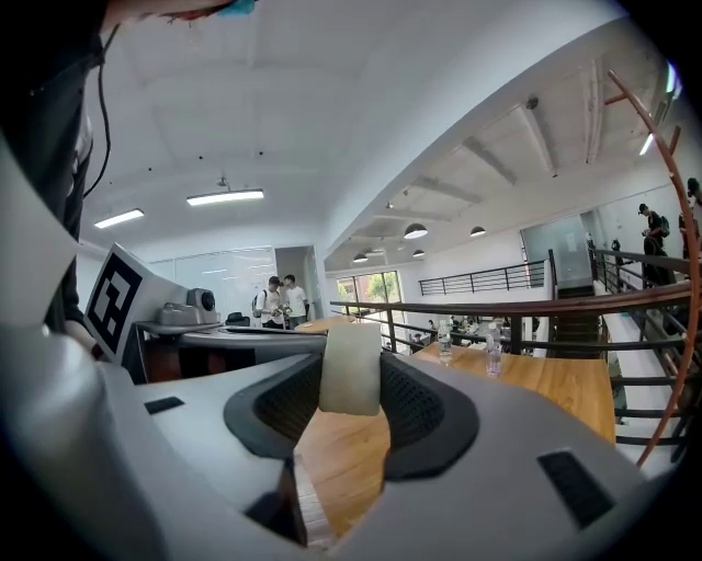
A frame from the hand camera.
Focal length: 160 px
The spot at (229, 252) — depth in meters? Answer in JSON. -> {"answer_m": 2.86}
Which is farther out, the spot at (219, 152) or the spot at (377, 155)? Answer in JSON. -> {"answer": "spot at (219, 152)"}
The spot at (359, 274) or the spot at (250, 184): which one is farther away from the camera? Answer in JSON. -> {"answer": "spot at (359, 274)"}
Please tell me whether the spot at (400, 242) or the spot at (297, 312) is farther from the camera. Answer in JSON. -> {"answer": "spot at (400, 242)"}
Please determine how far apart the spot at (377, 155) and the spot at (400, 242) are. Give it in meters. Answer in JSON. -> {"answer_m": 5.47}
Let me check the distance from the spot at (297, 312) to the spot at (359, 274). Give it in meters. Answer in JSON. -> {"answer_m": 3.30}
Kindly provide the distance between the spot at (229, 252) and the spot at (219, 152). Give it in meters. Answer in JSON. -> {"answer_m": 1.84}
